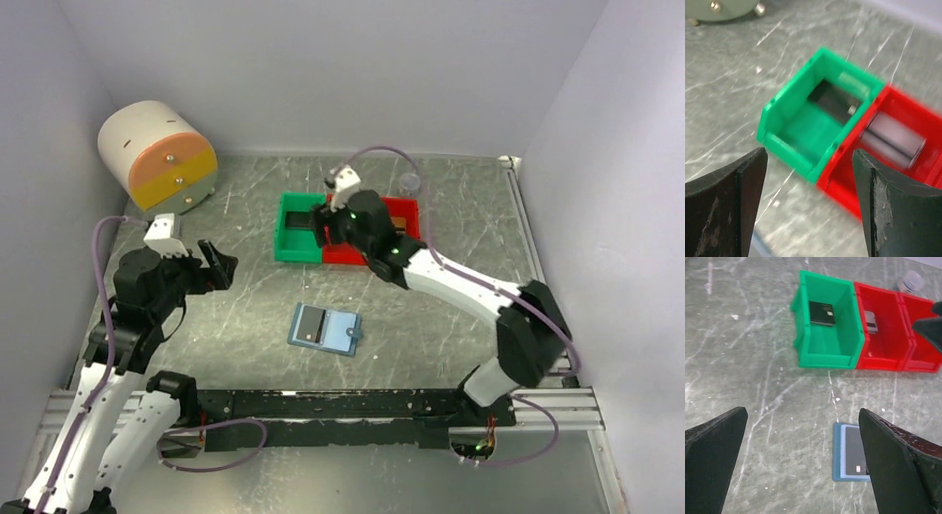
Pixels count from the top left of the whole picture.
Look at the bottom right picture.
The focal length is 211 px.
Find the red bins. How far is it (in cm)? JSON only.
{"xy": [883, 362], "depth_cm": 44.7}
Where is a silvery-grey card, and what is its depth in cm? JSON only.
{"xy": [870, 320], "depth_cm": 52.1}
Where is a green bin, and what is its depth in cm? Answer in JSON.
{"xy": [827, 356], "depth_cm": 39.8}
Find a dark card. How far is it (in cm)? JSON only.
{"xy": [821, 314], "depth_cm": 47.0}
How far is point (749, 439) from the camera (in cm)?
34.7
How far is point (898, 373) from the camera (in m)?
0.512
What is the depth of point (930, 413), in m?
0.507
